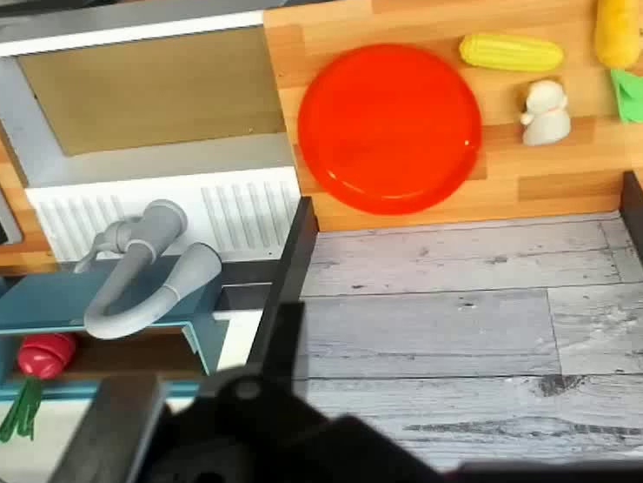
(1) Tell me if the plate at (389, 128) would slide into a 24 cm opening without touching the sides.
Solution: yes
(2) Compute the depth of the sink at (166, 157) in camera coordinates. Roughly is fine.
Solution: 75 cm
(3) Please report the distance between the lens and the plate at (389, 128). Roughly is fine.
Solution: 65 cm
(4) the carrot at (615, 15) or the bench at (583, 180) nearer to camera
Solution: the carrot
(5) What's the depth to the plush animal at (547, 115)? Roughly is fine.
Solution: 60 cm
